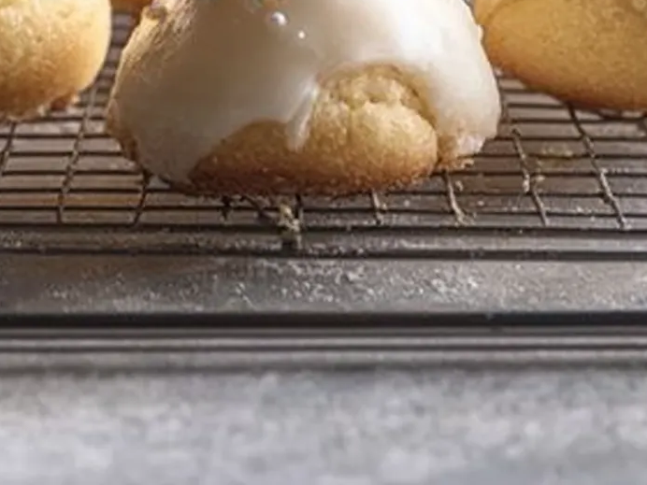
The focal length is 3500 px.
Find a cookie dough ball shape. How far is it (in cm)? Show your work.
Pixel: (302, 51)
Edges: (120, 68), (479, 37)
Span in the image = sqrt((479 - 120)^2 + (68 - 37)^2) = 360 px
Real span: about 4.4 cm
Depth = focal length * real span / span in the image = 3500 * 4.4 / 360 = 42.8 cm
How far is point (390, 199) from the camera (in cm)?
43.0
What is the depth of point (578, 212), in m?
0.42
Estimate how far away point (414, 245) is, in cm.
41.2
